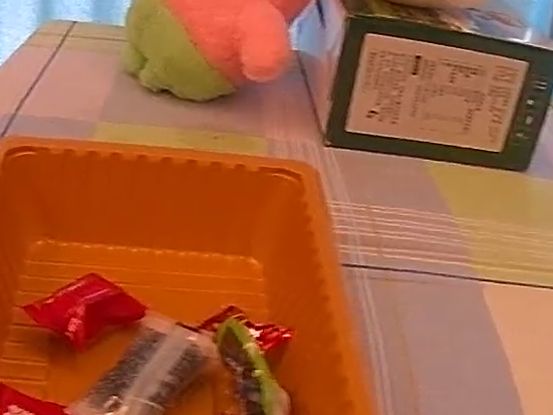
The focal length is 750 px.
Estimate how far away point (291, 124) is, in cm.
69.2
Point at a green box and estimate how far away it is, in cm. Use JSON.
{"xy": [425, 82], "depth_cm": 63.7}
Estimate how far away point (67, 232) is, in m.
0.488
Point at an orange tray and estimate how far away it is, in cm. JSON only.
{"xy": [197, 232], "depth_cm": 50.3}
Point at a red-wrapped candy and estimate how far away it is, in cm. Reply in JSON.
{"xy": [90, 305], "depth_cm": 40.6}
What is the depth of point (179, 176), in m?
0.484
